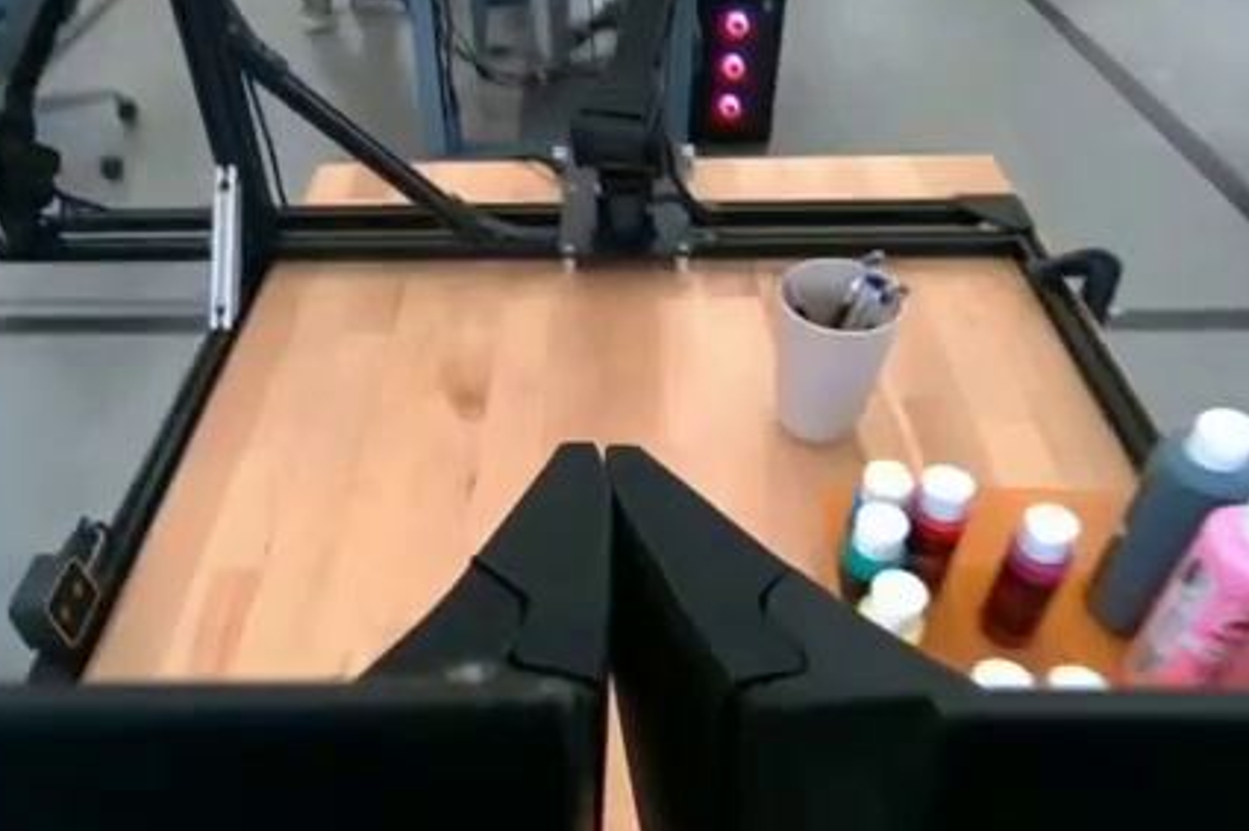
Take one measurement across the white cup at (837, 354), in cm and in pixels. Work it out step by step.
Physical size ≈ 13.4 cm
Edge pixels: (837, 259), (837, 438)
Size in the image = 438 − 259 = 179 px
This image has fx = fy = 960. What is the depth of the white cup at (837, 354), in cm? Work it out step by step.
Distance = focal length × physical size ÷ size in the image = 960 × 13.4 ÷ 179 = 71.9 cm
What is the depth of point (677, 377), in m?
0.79
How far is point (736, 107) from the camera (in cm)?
264.5
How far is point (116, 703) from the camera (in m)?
0.04
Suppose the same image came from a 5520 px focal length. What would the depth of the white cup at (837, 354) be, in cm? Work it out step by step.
Distance = focal length × physical size ÷ size in the image = 5520 × 13.4 ÷ 179 = 413.2 cm
